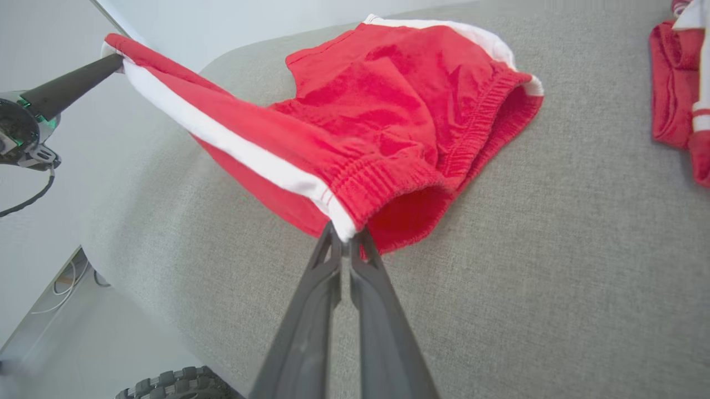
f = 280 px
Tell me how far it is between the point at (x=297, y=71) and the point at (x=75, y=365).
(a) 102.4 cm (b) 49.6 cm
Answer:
(a)
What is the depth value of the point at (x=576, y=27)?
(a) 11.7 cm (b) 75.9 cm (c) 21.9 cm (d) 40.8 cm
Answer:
(c)
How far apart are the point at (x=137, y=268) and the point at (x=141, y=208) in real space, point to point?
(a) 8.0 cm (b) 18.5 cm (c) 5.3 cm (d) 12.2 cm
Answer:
(a)
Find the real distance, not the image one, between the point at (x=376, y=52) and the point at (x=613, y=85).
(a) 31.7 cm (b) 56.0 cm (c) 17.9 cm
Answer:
(c)
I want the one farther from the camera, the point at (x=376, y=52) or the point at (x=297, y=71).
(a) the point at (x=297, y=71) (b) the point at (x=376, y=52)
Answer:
(a)
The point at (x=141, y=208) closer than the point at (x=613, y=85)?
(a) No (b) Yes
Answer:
(a)
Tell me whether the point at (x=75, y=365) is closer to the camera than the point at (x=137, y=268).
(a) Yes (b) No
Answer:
(b)
